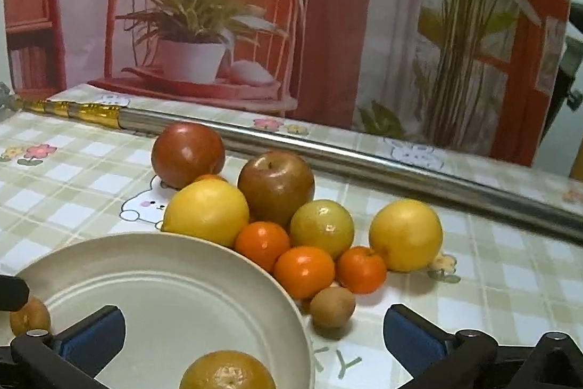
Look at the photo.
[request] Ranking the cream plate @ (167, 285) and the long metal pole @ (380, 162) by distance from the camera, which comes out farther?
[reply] The long metal pole
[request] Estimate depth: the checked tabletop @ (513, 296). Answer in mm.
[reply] 281 mm
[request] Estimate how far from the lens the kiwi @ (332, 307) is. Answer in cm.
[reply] 24.5 cm
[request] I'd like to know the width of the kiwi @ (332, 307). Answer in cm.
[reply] 3.0 cm
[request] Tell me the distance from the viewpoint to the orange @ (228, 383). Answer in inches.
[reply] 6.1 in
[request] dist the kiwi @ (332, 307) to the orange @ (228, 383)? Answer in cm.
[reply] 10.9 cm
